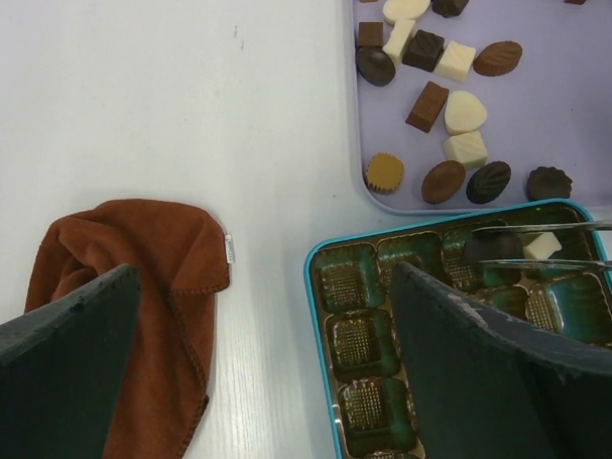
Because of the purple tray at (569, 105), which side of the frame is the safe lane, right or left?
=> left
Should a person facing the camera turn right to look at the reddish-brown cloth at (159, 236)?
=> yes
If the camera pans steadily, which direction, left or right, makes the reddish-brown cloth at (159, 236) drop out of view soonest?
=> right
